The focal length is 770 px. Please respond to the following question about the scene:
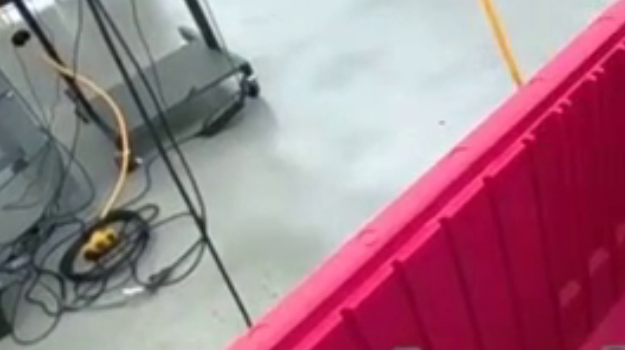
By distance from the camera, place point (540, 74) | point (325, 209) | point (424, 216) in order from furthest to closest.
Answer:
point (325, 209) > point (540, 74) > point (424, 216)

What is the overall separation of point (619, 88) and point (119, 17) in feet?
11.501

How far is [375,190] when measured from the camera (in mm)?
2256

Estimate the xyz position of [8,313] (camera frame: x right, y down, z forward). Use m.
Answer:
(-0.886, 0.416, 2.413)

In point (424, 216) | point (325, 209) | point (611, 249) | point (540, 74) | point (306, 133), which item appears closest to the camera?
point (424, 216)

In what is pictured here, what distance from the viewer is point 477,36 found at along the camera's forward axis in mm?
2747

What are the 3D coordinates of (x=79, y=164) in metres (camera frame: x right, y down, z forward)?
(-0.797, -0.030, 2.862)

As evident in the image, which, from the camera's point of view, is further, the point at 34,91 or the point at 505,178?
the point at 34,91

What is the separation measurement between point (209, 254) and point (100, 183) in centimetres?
69.6

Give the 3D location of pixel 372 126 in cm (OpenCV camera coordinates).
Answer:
(20.4, -15.6, 252.5)

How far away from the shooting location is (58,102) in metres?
2.973

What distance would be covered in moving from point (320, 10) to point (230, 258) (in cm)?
148.2

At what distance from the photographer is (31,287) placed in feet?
8.155

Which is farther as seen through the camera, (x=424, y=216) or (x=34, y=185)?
(x=34, y=185)

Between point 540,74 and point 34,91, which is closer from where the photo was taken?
point 540,74

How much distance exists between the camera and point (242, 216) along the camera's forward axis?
2395 millimetres

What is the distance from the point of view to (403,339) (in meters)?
0.351

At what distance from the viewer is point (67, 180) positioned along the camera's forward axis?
9.014ft

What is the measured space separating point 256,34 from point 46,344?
1.637 meters

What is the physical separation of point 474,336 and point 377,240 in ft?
0.318

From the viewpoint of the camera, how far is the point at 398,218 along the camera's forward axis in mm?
343

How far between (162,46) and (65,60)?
46.5 cm

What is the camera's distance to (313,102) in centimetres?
277.7
